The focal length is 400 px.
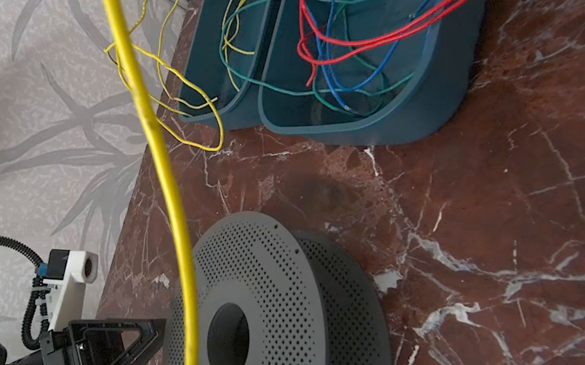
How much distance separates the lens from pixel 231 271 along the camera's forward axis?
340 mm

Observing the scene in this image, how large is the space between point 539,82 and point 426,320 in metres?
0.15

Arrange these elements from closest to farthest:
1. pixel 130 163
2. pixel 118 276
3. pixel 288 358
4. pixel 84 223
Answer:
pixel 288 358 → pixel 118 276 → pixel 84 223 → pixel 130 163

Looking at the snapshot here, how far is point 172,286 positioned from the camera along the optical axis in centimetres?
52.6

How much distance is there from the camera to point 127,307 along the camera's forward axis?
1.999 feet

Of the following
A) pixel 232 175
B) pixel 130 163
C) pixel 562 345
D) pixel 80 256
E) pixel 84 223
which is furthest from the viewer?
pixel 130 163

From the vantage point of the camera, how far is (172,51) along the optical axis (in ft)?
2.68

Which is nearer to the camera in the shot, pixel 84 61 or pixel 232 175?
pixel 232 175

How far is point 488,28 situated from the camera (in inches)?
12.77

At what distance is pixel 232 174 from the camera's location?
1.630 ft

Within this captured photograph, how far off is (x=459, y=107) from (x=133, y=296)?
0.51m

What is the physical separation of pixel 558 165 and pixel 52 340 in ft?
1.29

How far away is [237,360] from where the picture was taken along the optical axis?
35.1 centimetres

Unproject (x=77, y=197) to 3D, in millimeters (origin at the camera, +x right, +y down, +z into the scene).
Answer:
(-419, 29, 712)

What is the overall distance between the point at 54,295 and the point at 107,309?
0.34 m

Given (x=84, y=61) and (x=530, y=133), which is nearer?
(x=530, y=133)

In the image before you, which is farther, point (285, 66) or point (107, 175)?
point (107, 175)

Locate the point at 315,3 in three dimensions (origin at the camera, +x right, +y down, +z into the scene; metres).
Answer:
(0.018, -0.163, 0.408)

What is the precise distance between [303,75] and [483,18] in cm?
14.6

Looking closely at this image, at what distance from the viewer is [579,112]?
10.81 inches

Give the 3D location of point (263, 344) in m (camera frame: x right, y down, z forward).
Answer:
(-0.023, 0.109, 0.294)

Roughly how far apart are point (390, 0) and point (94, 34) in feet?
1.87

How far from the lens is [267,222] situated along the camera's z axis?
0.33 meters
